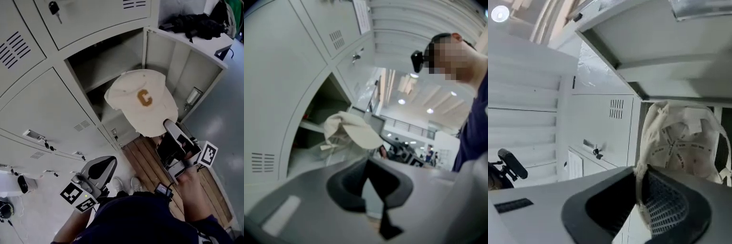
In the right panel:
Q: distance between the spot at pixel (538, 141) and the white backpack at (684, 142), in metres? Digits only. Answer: 1.755
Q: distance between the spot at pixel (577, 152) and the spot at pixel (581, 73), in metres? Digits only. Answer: 0.473
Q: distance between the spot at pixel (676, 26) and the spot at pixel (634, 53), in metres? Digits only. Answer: 0.094
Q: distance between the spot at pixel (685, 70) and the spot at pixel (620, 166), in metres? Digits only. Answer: 0.367
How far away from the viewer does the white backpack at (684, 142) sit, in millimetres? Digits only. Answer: 103
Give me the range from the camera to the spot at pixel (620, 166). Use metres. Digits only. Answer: 0.421
